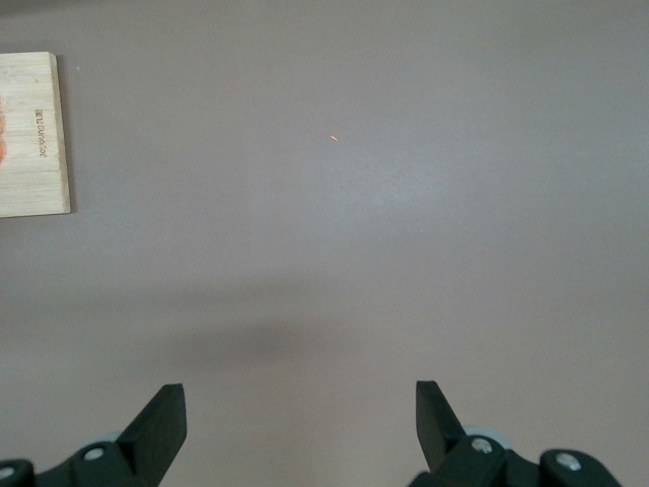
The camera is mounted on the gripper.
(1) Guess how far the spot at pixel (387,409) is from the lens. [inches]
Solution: It's 24.5 in away.
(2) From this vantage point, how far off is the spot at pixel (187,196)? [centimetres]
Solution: Estimated at 60.2 cm.
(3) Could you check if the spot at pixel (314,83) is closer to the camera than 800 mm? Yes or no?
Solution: Yes.
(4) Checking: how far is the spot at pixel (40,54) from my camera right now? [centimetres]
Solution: That's 57.9 cm.
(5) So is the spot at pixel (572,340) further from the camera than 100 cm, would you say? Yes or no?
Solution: No.
